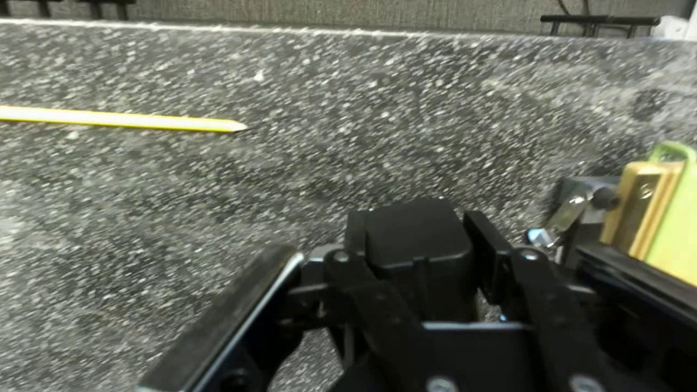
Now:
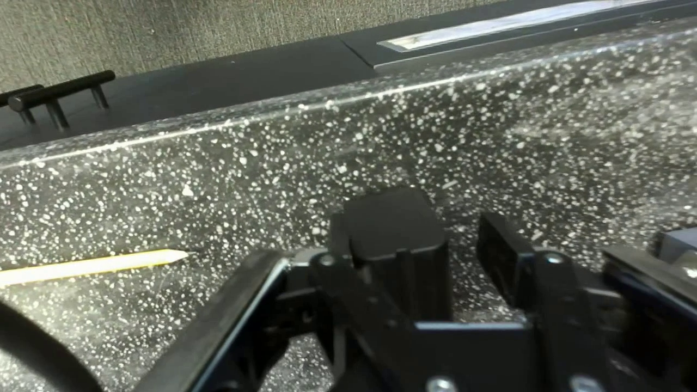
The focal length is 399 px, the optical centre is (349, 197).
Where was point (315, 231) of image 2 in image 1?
[341, 130]
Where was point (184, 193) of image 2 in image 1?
[256, 77]
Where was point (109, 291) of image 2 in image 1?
[171, 149]
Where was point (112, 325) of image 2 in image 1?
[163, 181]
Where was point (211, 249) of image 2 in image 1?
[262, 128]
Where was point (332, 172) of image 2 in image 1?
[365, 85]
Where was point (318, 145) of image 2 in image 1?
[361, 62]
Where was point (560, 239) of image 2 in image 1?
[501, 171]
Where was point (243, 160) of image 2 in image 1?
[306, 61]
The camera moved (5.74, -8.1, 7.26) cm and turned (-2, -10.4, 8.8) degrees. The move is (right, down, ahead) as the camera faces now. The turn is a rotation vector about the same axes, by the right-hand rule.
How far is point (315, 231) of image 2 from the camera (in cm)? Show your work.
Match in image 1: (341, 130)
Lens distortion: small
With the camera's turn undone = (341, 130) rotated by (2, 10.4, -8.8) degrees = (402, 111)
Disparity in y = 111 - 231 = -120 px
Pixels from centre = 111 - 197 = -86 px
Depth = (focal length · move down - pixels from centre · move ahead) / disparity = (399 · (-8.1) - (-86) · 7.26) / (-120) = (-3231.9 - (-624.36)) / (-120) = -2607.54 / (-120) = 21.7 cm
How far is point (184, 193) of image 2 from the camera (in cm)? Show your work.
Match in image 1: (256, 77)
Lens distortion: small
With the camera's turn undone = (256, 77) rotated by (2, 10.4, -8.8) degrees = (311, 75)
Disparity in x = 311 - 184 = 127 px
Pixels from centre = 311 - 349 = -38 px
Depth = (focal length · move right - pixels from centre · move ahead) / disparity = (399 · 5.74 - (-38) · 7.26) / 127 = (2290.26 - (-275.88)) / 127 = 2566.14 / 127 = 20.2 cm
